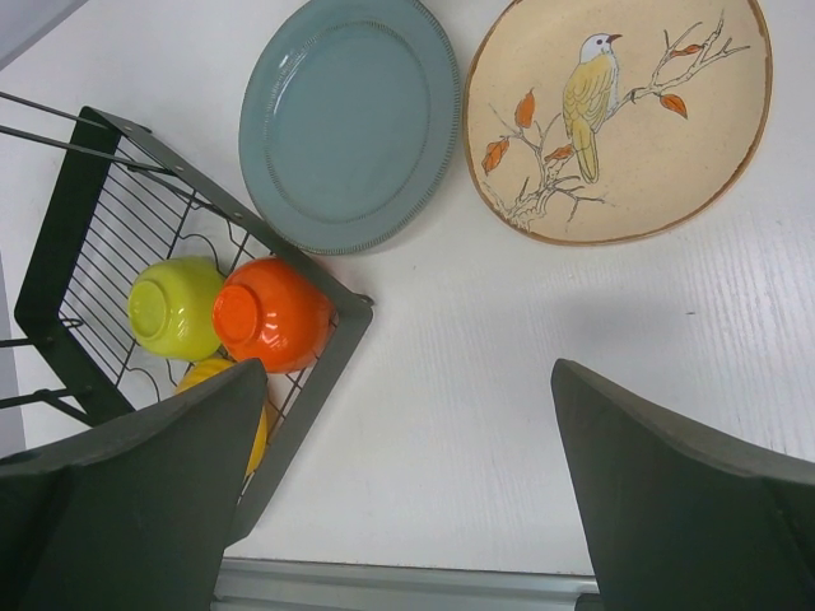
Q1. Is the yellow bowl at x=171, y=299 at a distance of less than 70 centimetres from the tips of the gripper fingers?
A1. Yep

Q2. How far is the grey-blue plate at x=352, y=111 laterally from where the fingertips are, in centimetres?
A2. 4.8 centimetres left

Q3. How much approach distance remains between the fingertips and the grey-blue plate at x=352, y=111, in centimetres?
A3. 32.1 centimetres

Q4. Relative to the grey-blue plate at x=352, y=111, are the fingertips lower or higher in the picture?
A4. Lower

